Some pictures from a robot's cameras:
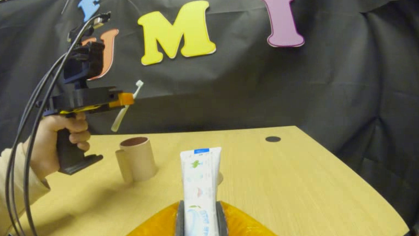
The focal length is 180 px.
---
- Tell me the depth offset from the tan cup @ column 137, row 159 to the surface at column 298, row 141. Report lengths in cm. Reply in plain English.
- Looks like 16 cm.
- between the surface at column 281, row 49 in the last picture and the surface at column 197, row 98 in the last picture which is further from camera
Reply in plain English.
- The surface at column 197, row 98 in the last picture, I'd say.
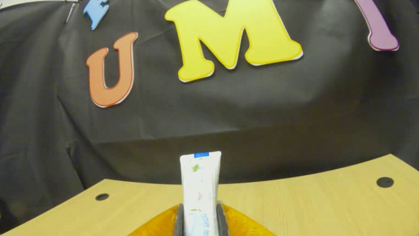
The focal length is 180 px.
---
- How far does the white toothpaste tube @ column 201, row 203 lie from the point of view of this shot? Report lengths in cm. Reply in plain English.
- Its depth is about 12 cm.
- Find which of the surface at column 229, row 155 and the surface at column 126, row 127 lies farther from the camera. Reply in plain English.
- The surface at column 126, row 127 is more distant.
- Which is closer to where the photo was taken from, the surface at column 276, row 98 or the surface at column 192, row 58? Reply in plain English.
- It's the surface at column 276, row 98.
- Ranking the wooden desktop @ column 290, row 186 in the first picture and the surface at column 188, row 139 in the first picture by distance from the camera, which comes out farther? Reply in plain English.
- Looks like the surface at column 188, row 139 in the first picture.
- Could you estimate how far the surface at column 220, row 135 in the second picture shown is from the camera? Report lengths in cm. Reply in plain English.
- It's 47 cm away.
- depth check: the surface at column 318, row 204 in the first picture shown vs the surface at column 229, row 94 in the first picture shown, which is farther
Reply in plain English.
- The more distant is the surface at column 229, row 94 in the first picture shown.
